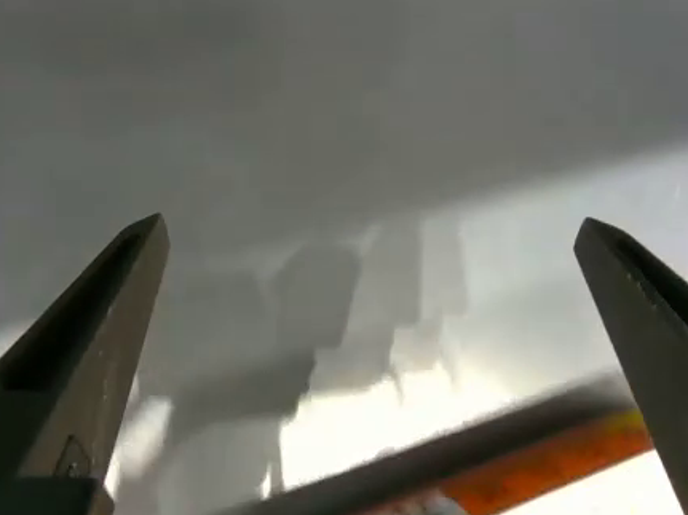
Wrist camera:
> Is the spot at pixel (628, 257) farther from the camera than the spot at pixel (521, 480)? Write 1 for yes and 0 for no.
0
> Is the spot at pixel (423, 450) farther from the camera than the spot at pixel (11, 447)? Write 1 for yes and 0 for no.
1
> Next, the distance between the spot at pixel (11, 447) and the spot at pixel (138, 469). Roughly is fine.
13 cm.
